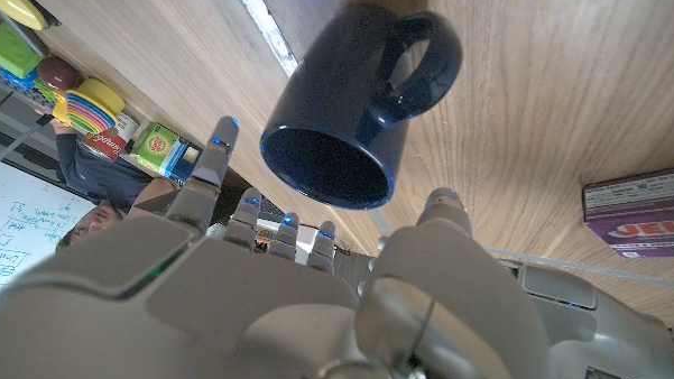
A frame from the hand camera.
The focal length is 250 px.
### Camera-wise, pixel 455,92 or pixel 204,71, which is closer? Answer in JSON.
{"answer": "pixel 455,92"}

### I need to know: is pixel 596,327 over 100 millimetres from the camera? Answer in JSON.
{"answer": true}

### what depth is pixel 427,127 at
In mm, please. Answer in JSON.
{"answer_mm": 236}

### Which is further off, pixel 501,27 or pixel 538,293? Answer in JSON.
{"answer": "pixel 538,293"}

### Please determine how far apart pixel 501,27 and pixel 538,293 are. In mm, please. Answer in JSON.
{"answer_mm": 177}

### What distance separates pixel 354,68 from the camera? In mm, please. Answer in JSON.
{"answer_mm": 129}

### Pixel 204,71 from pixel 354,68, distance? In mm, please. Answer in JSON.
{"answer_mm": 212}

